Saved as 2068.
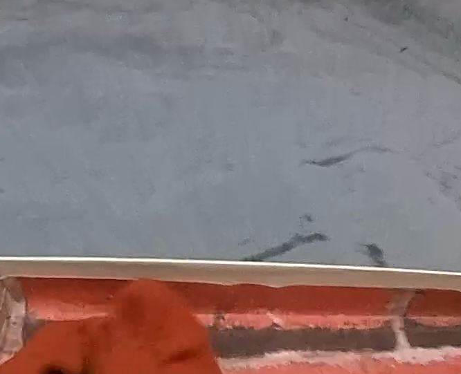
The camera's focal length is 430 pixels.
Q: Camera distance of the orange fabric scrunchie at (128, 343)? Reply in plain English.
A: It's roughly 14.1 cm from the lens.
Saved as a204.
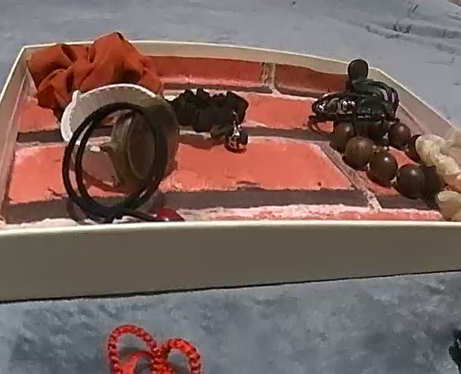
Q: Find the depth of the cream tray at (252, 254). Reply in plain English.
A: Its depth is about 15.8 cm.
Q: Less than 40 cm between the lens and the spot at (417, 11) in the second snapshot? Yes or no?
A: no
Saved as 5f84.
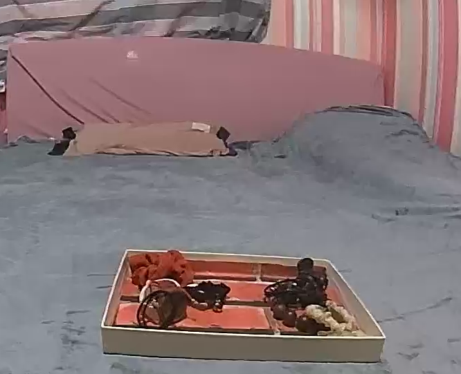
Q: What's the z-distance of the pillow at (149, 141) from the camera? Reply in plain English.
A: Around 186.5 cm.
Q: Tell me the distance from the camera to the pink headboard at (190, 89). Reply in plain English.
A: The camera is 208.9 cm from the pink headboard at (190, 89).
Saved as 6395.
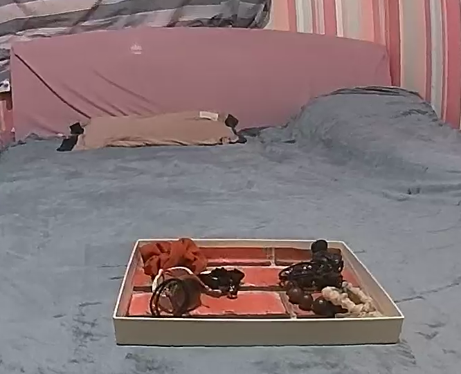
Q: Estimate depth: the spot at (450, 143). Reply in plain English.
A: It's roughly 145.1 cm from the lens.
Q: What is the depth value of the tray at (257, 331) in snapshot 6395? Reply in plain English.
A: Roughly 43.0 cm from the viewpoint.
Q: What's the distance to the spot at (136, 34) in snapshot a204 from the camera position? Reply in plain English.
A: Approximately 46.6 cm.
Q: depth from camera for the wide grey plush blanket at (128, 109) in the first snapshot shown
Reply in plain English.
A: Looks like 35.9 cm.
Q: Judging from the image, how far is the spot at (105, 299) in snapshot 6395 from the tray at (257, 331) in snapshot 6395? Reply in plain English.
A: Estimated: 20.9 cm.
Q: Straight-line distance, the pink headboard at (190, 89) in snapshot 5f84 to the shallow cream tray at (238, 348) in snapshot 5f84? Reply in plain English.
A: The distance is about 179.0 cm.
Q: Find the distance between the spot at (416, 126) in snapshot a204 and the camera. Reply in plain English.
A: Roughly 36.1 cm from the viewpoint.
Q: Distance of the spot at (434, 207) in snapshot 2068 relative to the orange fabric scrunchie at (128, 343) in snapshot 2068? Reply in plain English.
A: I get 27.2 cm.
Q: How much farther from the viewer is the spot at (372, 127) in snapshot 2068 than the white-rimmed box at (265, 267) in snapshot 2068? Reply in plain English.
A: Close to 21.4 cm.
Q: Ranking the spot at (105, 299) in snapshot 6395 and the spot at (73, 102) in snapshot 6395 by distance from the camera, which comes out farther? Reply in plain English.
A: My answer is the spot at (73, 102) in snapshot 6395.
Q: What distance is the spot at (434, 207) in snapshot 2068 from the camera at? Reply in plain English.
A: Roughly 31.8 cm.
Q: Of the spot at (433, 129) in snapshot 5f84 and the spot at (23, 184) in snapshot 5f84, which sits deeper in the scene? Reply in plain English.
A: The spot at (433, 129) in snapshot 5f84, I'd say.
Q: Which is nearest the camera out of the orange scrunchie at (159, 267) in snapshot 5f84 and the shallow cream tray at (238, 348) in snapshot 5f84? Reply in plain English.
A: It's the shallow cream tray.
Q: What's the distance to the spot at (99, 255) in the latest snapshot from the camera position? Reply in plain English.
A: Depth: 65.9 cm.
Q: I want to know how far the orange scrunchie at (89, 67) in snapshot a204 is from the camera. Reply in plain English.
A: Maybe 24.5 cm.
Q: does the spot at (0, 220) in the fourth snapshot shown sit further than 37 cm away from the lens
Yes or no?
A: yes
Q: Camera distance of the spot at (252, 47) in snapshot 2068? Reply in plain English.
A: The camera is 53.5 cm from the spot at (252, 47) in snapshot 2068.
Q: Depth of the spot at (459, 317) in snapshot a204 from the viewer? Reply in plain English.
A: I'd say 18.2 cm.
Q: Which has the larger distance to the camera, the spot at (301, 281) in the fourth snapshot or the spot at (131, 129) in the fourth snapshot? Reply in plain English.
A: The spot at (131, 129) in the fourth snapshot is the farther one.
